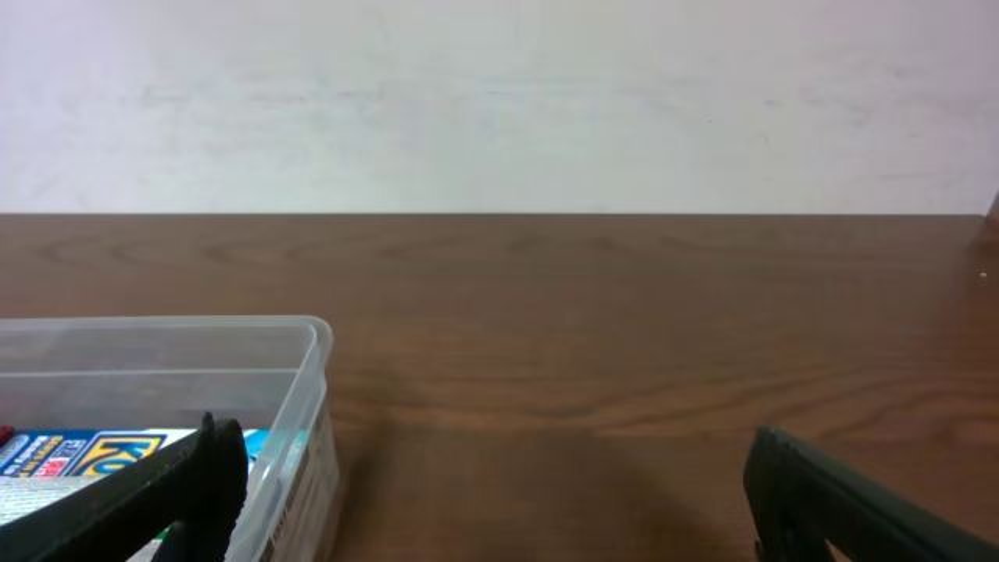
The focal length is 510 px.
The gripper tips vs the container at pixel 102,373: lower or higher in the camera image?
The gripper tips are lower in the camera image.
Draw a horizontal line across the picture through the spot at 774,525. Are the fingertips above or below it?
The fingertips appear above the spot at 774,525 in the picture.
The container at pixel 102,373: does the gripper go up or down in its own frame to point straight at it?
You'd move down.
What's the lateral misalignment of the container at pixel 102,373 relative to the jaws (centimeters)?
About 21.7cm to the left, I think.
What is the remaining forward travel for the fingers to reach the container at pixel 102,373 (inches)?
Approximately 6.1in.
